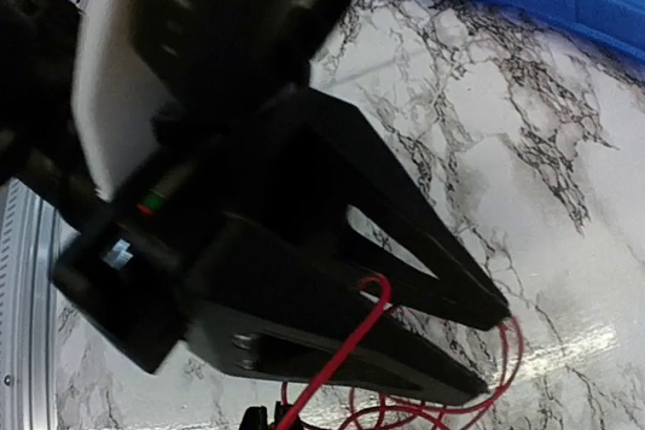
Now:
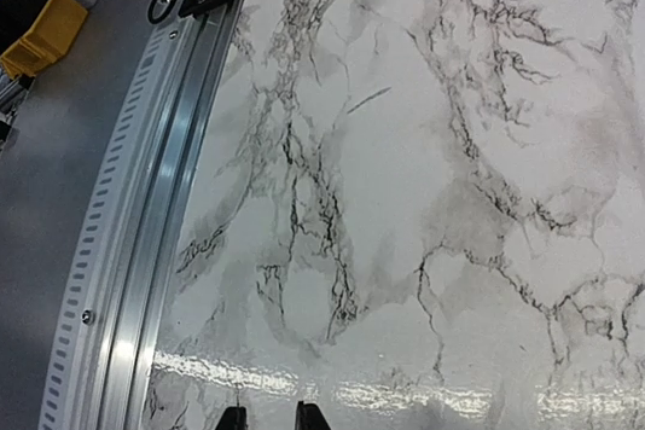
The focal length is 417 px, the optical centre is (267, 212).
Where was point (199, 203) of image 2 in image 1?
hidden
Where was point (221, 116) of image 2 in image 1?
hidden
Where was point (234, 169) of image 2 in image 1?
hidden
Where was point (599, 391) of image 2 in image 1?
hidden
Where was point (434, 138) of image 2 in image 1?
hidden
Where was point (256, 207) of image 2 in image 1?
hidden
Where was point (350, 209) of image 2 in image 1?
hidden
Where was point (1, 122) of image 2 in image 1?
out of view
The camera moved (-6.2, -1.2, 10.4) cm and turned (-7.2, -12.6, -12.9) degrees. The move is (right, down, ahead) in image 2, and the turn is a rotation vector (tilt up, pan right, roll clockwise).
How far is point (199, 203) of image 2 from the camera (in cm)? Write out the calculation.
Match in image 1: hidden, so can't triangulate
Estimated depth ≈ 26.3 cm
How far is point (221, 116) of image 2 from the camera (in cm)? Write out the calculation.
Match in image 1: hidden, so can't triangulate
Estimated depth ≈ 28.7 cm
